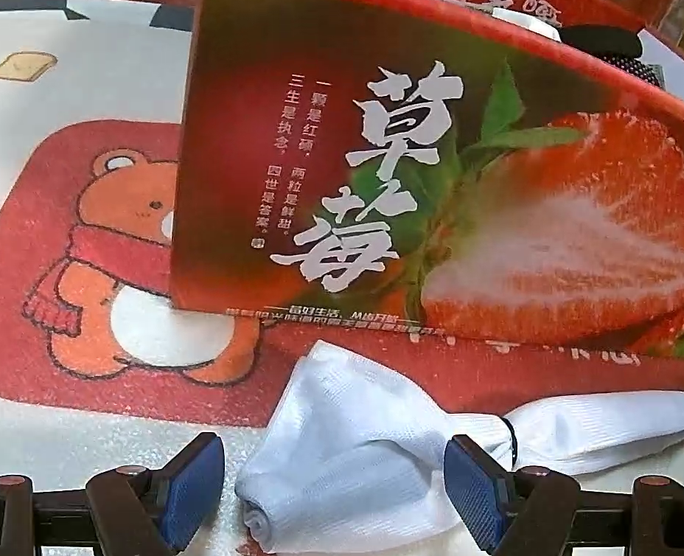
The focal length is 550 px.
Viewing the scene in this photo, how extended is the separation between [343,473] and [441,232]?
0.09 m

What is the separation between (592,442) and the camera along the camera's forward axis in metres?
0.18

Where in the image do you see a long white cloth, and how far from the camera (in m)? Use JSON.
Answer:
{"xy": [342, 451], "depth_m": 0.144}

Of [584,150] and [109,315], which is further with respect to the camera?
[109,315]

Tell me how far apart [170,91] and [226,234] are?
184mm

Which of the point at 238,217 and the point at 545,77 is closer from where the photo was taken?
the point at 545,77

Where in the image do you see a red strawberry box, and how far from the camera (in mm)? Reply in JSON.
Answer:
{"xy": [489, 171], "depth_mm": 165}

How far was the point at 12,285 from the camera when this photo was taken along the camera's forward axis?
18.5 centimetres

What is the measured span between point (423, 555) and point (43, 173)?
0.756 feet

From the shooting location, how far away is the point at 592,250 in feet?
0.64

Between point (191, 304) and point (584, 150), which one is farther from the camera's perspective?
point (191, 304)

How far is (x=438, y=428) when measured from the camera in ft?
0.51

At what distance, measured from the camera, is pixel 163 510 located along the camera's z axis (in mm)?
92

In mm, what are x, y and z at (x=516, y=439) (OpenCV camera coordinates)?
(60, 54, 176)

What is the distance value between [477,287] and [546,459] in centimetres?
6.8

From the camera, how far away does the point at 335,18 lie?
0.415 ft

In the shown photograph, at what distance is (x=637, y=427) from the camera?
19.4cm

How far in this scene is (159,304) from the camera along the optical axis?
0.655 feet

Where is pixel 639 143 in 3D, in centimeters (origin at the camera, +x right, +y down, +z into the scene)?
(9.8, -4.5, 15.9)
